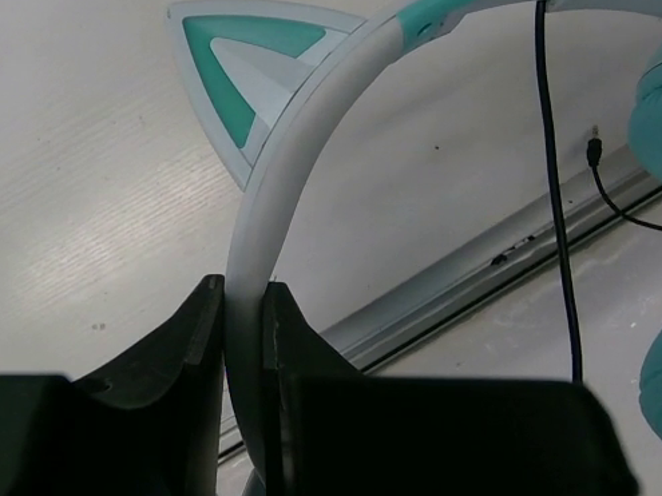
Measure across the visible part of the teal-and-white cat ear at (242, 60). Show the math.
True size ≈ 3.9 cm
Edge pixels: (170, 8), (292, 96)
Size in the image = √((292 − 170)² + (96 − 8)²) = 150 px
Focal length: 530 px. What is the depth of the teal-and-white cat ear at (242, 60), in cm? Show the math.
Distance from the camera = focal length × true size / size in the image = 530 × 3.9 / 150 = 13.8 cm
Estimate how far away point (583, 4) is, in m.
0.139
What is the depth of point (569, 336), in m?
0.354
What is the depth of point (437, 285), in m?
0.355
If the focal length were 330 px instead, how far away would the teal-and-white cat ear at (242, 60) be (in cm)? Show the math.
Distance from the camera = focal length × true size / size in the image = 330 × 3.9 / 150 = 8.6 cm
